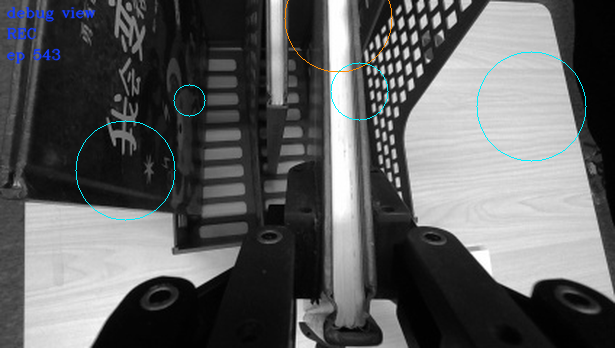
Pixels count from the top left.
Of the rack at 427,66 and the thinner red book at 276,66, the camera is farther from the rack.
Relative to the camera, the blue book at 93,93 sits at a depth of 13.2 centimeters.
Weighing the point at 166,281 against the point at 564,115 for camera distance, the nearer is the point at 166,281.
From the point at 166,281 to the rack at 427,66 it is 30.7 centimeters.
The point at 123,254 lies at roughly 36.1 centimeters from the camera.
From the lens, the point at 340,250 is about 8.0 centimeters away.
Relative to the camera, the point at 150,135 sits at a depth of 19.7 centimeters.
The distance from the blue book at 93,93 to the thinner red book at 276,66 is 8.4 centimeters.
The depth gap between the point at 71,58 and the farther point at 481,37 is 39.7 centimeters.
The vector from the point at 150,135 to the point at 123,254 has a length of 23.0 centimeters.
